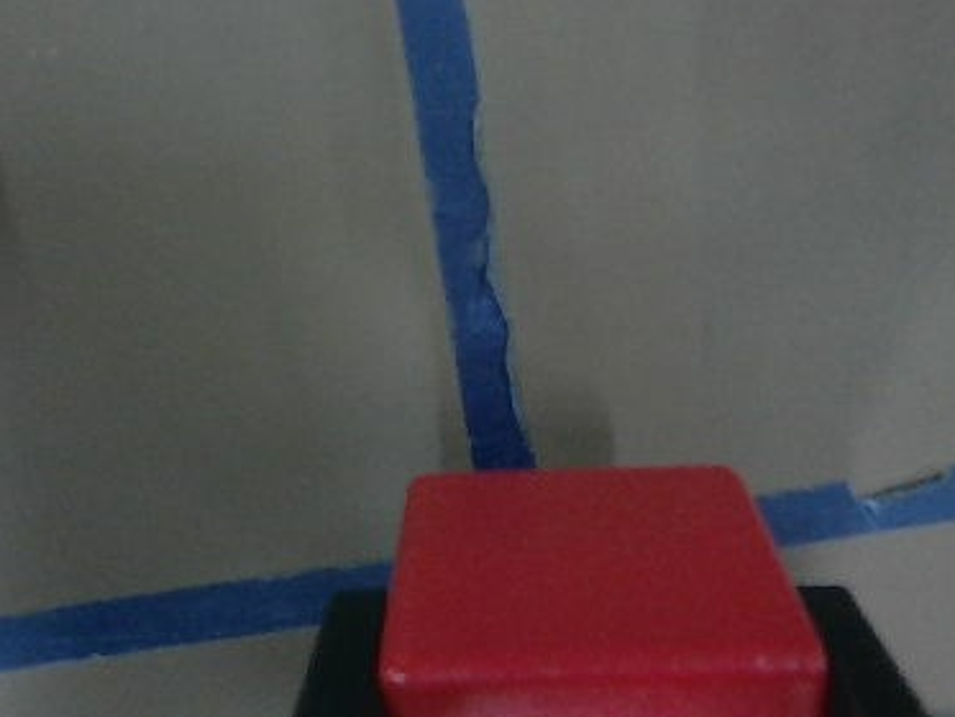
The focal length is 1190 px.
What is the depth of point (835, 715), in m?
0.132
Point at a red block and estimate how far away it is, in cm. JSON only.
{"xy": [602, 669], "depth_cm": 12.8}
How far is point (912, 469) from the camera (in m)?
0.190
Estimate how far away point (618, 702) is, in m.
0.128
